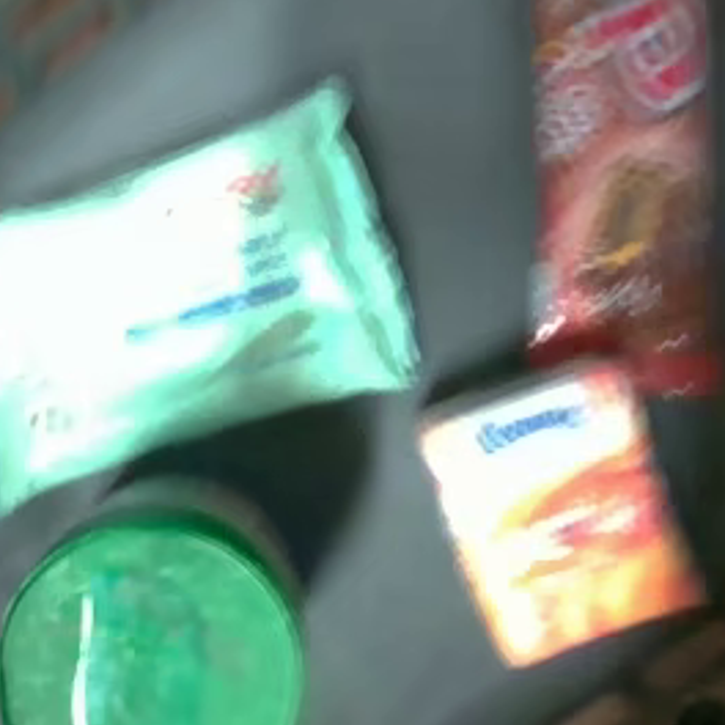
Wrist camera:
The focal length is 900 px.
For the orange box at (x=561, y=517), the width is 2 inches.
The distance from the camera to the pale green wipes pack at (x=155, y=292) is 9 inches.
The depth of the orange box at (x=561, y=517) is 9 inches.
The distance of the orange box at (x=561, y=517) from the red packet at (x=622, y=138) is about 4 inches.
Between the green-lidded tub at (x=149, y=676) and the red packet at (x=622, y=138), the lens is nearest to the green-lidded tub.
